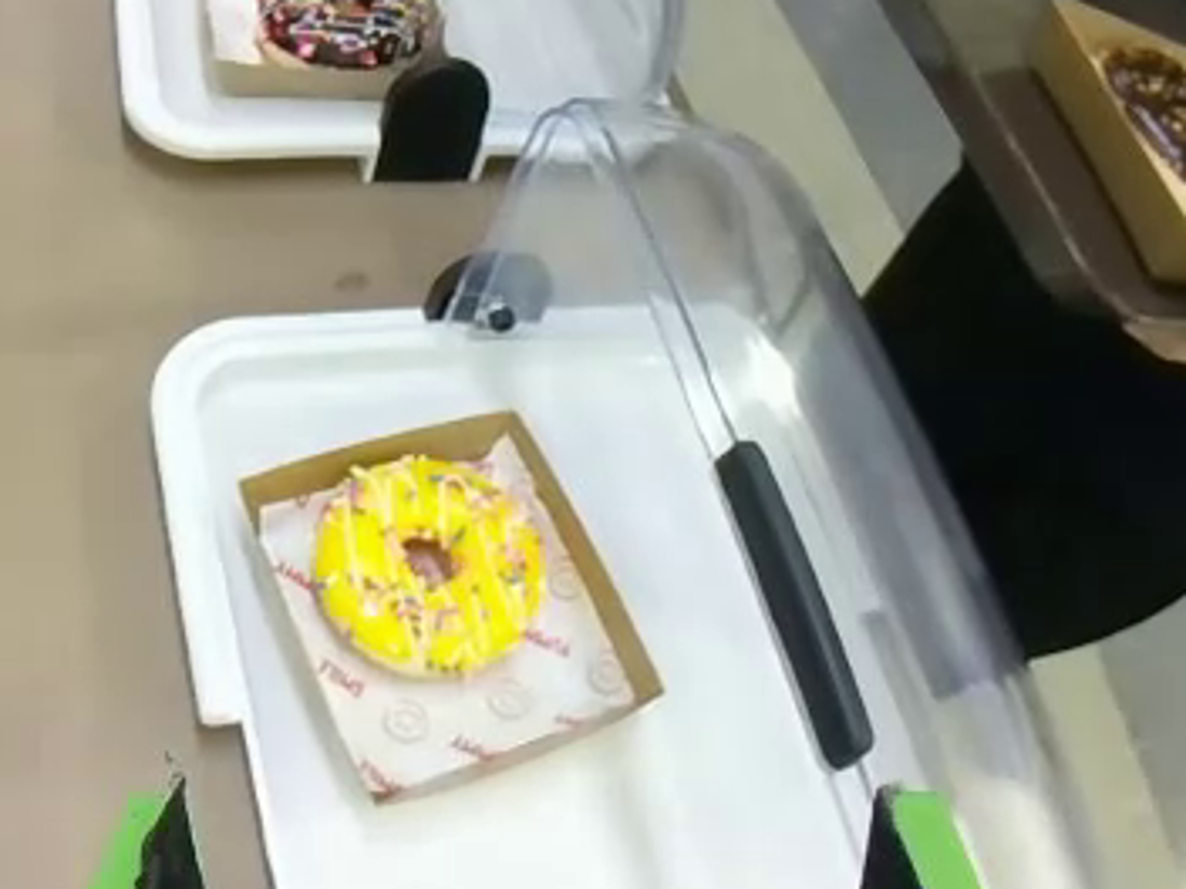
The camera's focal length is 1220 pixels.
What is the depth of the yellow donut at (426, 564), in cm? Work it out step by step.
Actual span ≈ 9.1 cm
Edges: (315, 565), (540, 565)
Apparent span = 540 - 315 = 225 px
Depth = focal length × actual span / apparent span = 1220 × 9.1 / 225 = 49.3 cm
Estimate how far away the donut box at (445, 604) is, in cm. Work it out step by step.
Actual span ≈ 14.2 cm
Edges: (371, 441), (516, 760)
Apparent span = √((516 - 371)² + (760 - 441)²) = 350 px
Depth = focal length × actual span / apparent span = 1220 × 14.2 / 350 = 49.5 cm
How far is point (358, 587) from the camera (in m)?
0.46
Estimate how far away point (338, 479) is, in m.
0.50
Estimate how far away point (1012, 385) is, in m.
0.75
